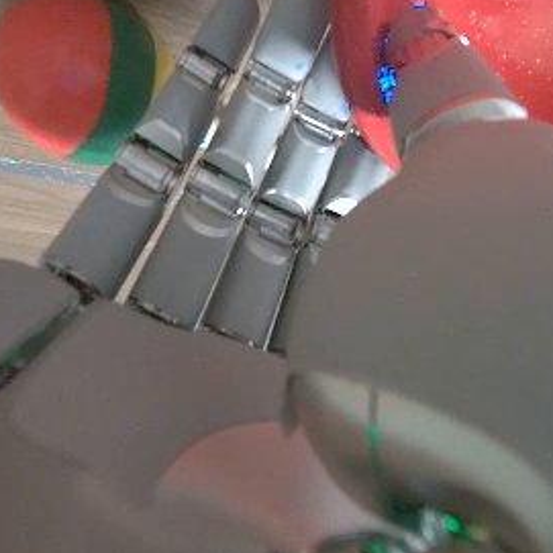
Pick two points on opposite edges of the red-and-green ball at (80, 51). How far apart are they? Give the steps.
Real span ≈ 5.1 cm
Endpoints: (26, 134), (113, 3)
Apparent span = √((113 − 26)² + (134 − 3)²) = 157 px
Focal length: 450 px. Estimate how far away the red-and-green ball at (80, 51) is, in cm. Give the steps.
Depth = focal length × real span / apparent span = 450 × 5.1 / 157 = 14.6 cm
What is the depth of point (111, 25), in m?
0.151
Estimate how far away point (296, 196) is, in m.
0.114
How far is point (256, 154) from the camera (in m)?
0.112
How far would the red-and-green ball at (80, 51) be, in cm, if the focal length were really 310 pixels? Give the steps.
Depth = focal length × real span / apparent span = 310 × 5.1 / 157 = 10.1 cm
